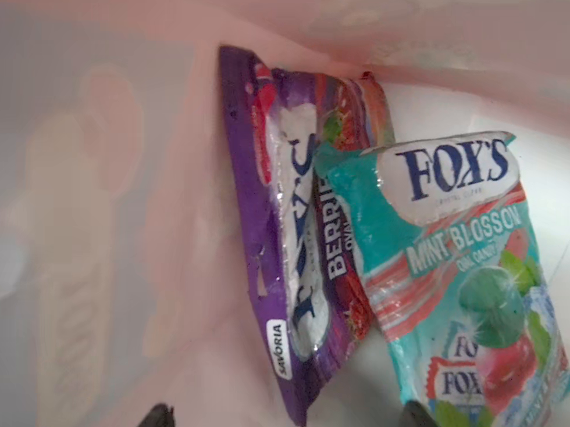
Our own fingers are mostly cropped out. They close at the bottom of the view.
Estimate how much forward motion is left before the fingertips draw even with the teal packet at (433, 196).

About 7.7 cm.

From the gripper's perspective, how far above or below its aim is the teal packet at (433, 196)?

Up by 2.0 cm.

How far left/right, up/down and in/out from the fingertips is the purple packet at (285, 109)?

Left by 0.2 cm, then up by 5.0 cm, then forward by 8.8 cm.

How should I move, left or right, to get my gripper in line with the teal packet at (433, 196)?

Right.

